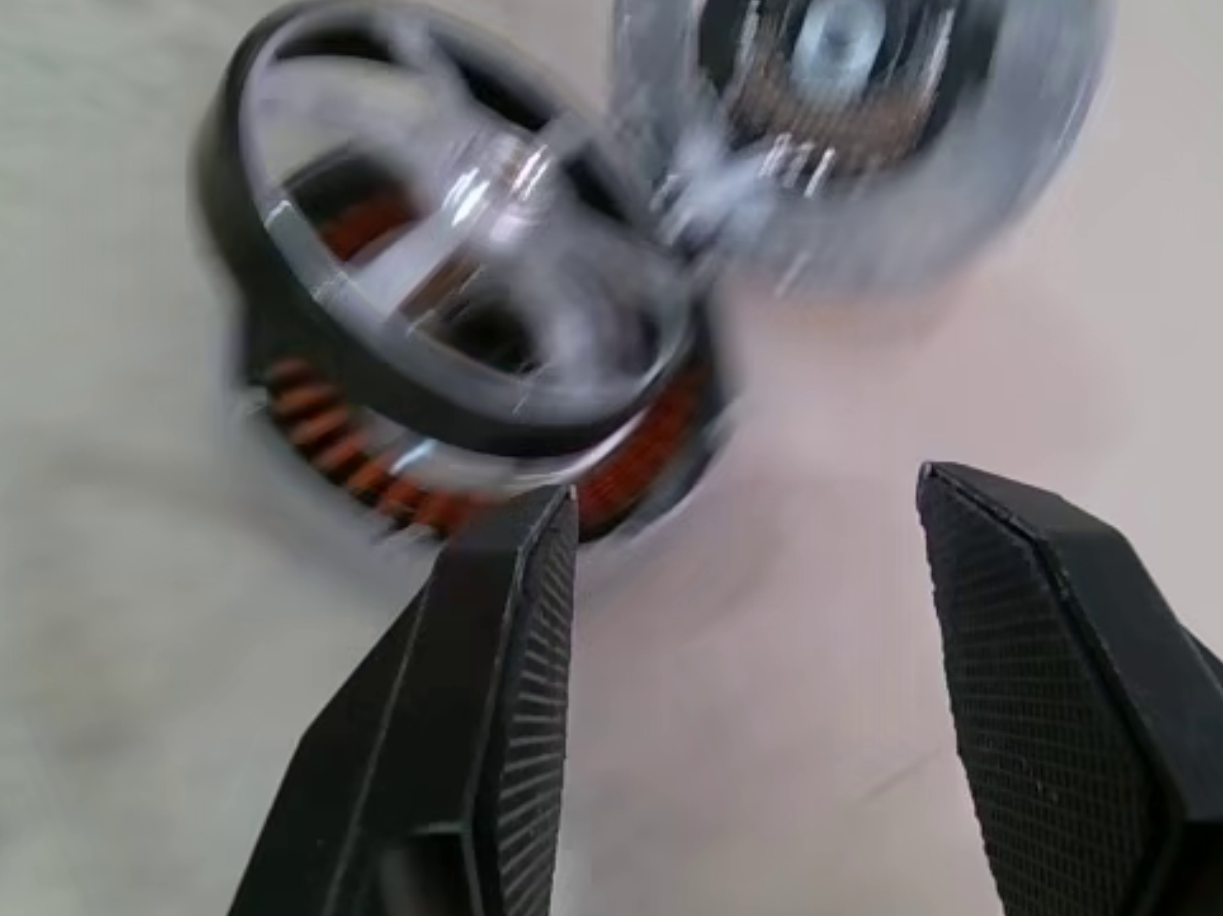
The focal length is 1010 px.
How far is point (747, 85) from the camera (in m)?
0.19
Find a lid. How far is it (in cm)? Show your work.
Location: (866, 19)
Opposite edges: (615, 64), (1099, 64)
Size in the image = 1099 - 615 = 484 px
Physical size ≈ 8.7 cm
Depth = focal length * physical size / size in the image = 1010 * 8.7 / 484 = 18.2 cm
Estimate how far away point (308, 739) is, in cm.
6.7
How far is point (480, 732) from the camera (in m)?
0.07
